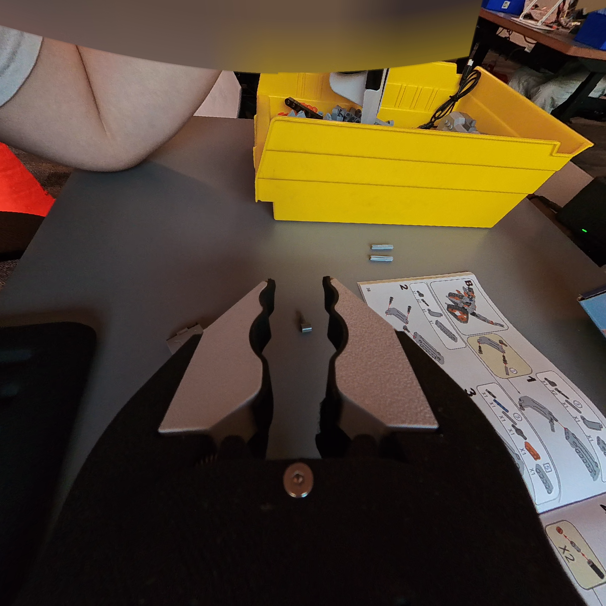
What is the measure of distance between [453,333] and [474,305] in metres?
0.05

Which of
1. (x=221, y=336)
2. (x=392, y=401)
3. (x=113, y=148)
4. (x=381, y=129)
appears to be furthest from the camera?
(x=113, y=148)

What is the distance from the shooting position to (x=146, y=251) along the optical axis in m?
0.23

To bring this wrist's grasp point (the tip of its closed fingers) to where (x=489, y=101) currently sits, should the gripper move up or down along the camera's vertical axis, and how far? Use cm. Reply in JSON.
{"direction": "up", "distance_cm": 23.7}

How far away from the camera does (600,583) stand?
0.13 meters

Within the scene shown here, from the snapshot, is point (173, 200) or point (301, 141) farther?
point (173, 200)

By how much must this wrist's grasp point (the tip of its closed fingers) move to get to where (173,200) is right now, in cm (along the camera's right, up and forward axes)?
(-13.8, 9.7, 12.0)

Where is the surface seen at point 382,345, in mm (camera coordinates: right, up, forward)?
(27, -15, 88)

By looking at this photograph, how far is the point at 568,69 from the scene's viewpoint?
149.0 cm

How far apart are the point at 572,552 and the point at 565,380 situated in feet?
0.34

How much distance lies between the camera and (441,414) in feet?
0.22

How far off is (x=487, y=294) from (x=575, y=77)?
92.36 inches

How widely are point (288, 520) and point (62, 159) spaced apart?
355 mm

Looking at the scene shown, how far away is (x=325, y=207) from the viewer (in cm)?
26.2

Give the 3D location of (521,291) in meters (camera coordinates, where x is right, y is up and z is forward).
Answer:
(0.220, 0.012, 0.255)

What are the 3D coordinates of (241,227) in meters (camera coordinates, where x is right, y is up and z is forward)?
(-0.064, 0.078, 0.262)

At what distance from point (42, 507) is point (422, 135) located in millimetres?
330

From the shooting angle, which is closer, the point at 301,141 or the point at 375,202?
the point at 301,141

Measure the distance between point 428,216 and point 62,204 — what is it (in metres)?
0.38

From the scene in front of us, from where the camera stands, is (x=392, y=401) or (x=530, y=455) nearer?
(x=392, y=401)

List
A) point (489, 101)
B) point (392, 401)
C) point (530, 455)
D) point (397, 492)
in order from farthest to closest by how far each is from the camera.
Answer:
point (489, 101) → point (530, 455) → point (392, 401) → point (397, 492)

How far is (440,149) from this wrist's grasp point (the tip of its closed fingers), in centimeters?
17.6

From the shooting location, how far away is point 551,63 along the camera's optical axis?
4.769ft

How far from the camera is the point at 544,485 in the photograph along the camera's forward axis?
0.15 m

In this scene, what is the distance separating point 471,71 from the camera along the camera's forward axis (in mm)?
332

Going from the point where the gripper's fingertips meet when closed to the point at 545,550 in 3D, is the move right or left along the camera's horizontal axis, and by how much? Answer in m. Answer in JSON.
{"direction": "right", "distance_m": 0.044}

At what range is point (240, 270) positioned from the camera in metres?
0.23
